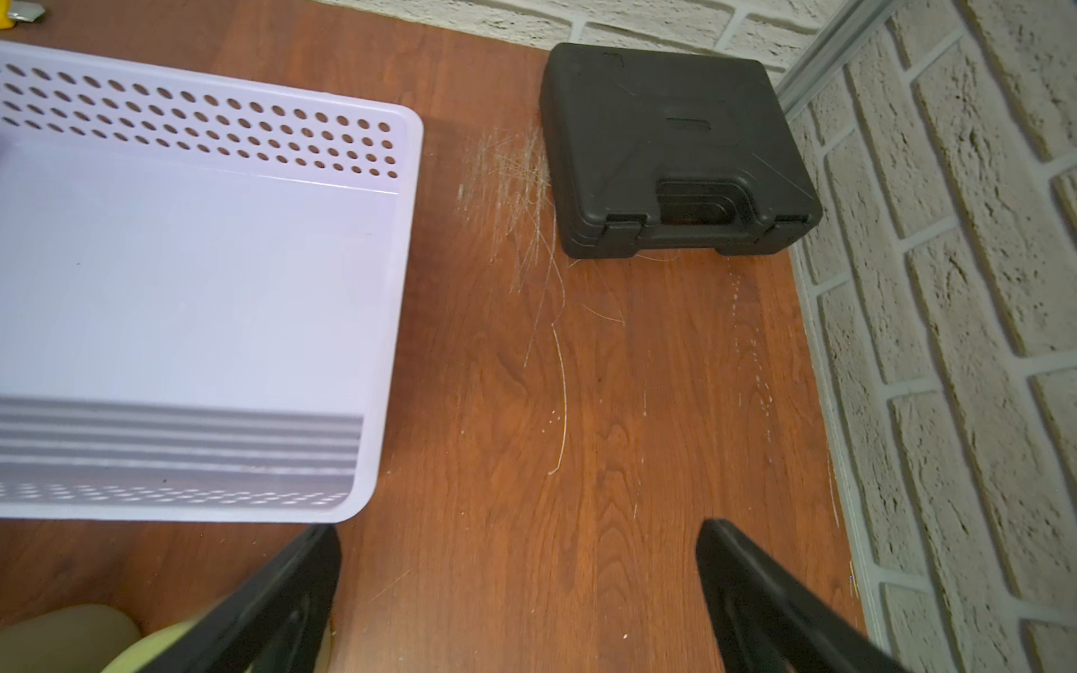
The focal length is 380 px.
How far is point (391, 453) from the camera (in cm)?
27.1
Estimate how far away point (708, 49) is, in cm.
46.8
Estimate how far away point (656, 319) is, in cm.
34.3
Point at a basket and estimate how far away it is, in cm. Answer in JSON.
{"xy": [207, 204], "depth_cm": 30.1}
